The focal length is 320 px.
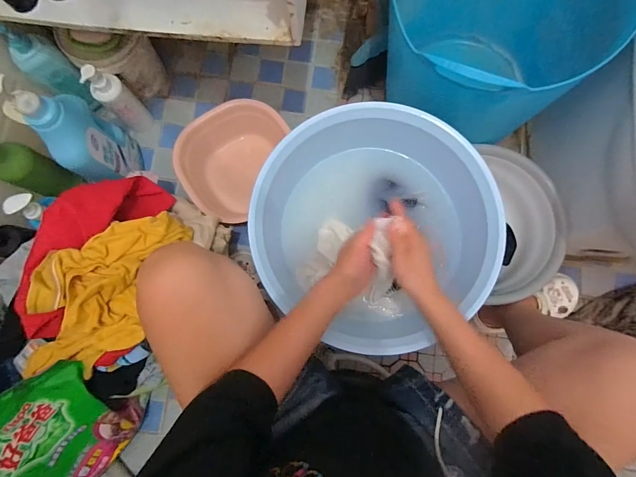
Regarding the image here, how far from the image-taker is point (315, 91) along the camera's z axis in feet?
2.892

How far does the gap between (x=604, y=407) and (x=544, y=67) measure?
0.755m

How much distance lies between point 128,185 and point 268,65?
0.515 metres

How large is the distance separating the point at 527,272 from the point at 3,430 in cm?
103.3

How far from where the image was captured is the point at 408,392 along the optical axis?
0.498 m

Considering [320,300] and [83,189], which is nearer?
[320,300]

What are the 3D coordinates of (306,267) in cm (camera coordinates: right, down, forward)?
(-2.2, 5.3, 58.3)

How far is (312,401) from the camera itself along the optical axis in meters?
0.453

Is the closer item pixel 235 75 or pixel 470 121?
pixel 470 121

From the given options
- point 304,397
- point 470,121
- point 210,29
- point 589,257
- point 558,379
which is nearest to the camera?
point 558,379

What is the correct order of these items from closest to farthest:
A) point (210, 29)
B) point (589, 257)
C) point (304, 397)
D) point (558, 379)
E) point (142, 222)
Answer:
point (558, 379)
point (304, 397)
point (210, 29)
point (142, 222)
point (589, 257)

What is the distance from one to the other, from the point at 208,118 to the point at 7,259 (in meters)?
0.501

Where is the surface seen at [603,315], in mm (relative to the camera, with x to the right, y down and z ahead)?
(687, 184, 766)

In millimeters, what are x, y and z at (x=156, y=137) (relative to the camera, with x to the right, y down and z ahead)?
(-435, -271, 857)

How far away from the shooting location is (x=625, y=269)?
762 millimetres

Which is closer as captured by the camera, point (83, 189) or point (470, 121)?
point (83, 189)

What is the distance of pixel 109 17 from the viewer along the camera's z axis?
0.533m

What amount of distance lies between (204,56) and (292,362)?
2.858 ft

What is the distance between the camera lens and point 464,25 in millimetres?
823

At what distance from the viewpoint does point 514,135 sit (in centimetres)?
86.0

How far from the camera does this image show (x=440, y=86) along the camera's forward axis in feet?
2.057

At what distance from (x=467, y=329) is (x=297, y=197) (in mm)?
364

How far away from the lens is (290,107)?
35.01 inches
